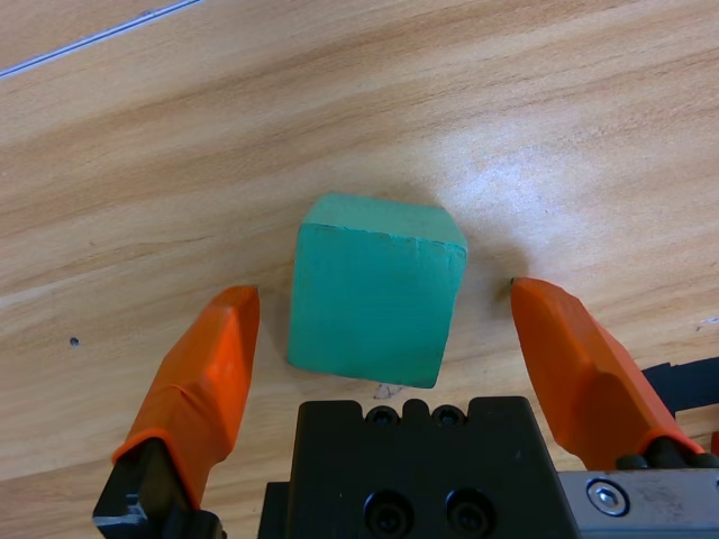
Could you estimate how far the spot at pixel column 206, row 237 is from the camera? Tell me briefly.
The depth is 5.8 inches.
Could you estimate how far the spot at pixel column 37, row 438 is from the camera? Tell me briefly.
The depth is 7.2 inches.
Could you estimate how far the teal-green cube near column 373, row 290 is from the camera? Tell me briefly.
The depth is 4.2 inches.
